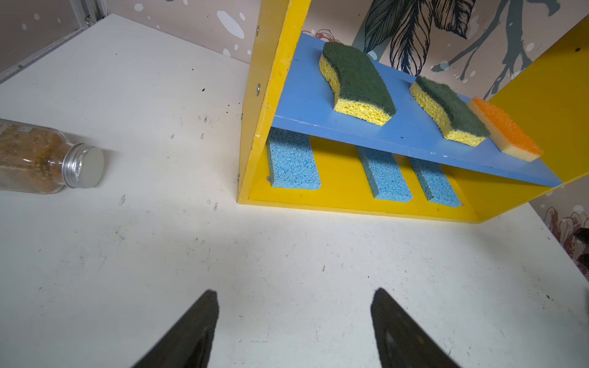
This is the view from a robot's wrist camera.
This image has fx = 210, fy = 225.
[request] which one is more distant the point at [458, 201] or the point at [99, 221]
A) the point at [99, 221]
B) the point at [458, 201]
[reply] B)
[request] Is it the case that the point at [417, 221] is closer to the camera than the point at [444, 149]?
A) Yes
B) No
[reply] B)
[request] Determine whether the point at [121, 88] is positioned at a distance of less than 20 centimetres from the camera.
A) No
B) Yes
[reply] A)
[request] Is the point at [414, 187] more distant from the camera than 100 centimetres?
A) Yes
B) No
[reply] B)
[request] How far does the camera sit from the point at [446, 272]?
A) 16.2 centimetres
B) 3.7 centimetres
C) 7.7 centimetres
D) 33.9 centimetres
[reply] D)
